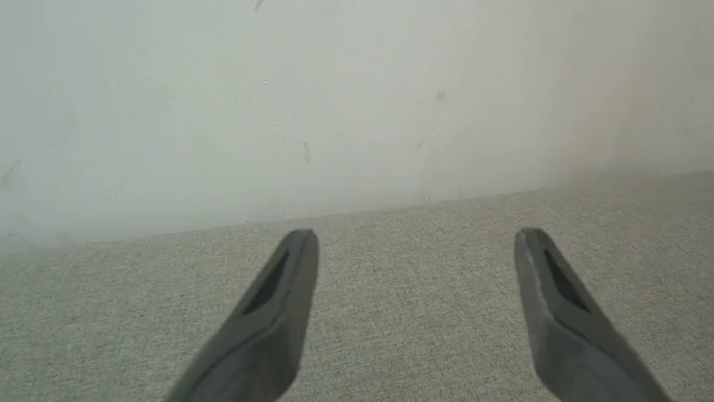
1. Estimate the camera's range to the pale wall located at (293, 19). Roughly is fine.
16in.
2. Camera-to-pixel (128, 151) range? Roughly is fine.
17in or so.
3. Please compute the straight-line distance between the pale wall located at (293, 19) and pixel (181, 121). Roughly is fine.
It's about 5in.
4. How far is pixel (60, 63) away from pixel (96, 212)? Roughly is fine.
Best guess: 5in.
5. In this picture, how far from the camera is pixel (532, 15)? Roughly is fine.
Looks like 17in.
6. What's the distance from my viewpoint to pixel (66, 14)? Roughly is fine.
15in, roughly.
